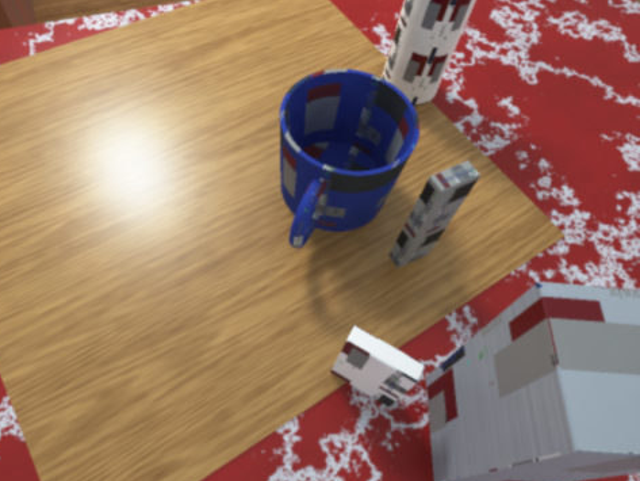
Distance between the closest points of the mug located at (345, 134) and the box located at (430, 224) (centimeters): 3
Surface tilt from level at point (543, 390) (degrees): 90
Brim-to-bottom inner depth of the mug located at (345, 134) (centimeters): 7
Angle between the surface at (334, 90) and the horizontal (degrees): 86
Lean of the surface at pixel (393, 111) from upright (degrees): 4
